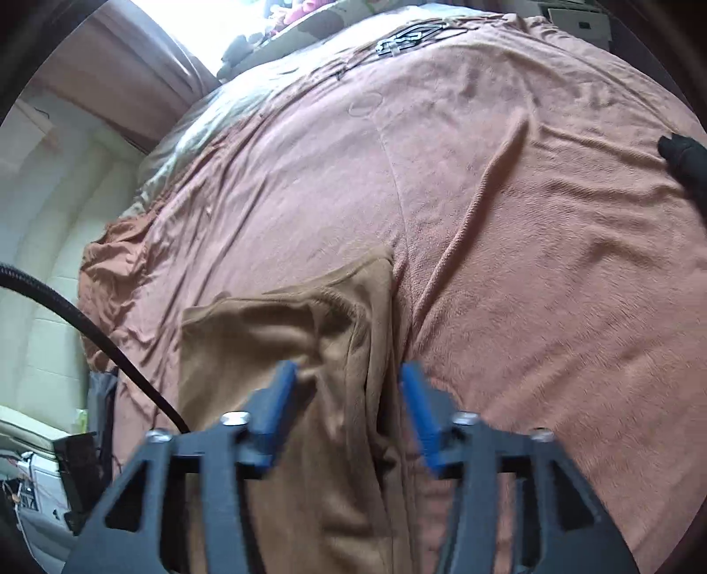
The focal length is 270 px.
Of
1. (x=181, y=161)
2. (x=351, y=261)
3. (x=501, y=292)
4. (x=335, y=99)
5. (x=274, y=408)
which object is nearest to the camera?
(x=274, y=408)

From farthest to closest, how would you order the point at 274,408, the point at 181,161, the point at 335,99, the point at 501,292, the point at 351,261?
the point at 181,161
the point at 335,99
the point at 351,261
the point at 501,292
the point at 274,408

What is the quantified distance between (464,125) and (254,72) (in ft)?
3.70

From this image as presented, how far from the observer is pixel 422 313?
193 millimetres

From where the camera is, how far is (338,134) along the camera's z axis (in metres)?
0.33

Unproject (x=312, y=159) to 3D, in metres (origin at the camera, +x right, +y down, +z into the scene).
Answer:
(-0.054, -0.187, 0.338)

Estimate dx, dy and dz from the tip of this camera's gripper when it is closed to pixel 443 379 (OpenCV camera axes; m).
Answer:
(0.058, 0.016, 0.042)

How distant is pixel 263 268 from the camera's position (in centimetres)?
30.2

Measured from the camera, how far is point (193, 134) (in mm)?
755

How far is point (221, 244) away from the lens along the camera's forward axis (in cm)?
39.0

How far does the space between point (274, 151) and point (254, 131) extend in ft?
0.55

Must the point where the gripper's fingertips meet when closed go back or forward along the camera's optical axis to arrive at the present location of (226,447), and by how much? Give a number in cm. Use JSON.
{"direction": "back", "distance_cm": 6.0}

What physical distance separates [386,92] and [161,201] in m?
0.82

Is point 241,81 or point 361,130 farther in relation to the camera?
point 241,81

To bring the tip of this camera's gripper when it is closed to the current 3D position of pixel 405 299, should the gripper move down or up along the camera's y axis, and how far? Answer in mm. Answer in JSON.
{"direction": "up", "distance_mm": 37}

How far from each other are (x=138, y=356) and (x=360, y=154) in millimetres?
551

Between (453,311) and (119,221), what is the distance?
3.714 feet

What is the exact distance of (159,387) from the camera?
0.34 metres

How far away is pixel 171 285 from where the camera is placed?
1.486ft

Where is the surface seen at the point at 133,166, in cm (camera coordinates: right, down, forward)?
(-132.5, -80.4, 115.5)

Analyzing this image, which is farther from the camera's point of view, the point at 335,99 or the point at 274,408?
the point at 335,99

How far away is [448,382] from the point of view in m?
0.17

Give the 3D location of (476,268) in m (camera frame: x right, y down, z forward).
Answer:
(0.088, -0.022, 0.185)

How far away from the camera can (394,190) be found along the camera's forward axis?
0.813 ft

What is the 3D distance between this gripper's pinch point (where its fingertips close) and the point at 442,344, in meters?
0.08

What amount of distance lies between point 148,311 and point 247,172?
360mm

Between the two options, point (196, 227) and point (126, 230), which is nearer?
point (196, 227)
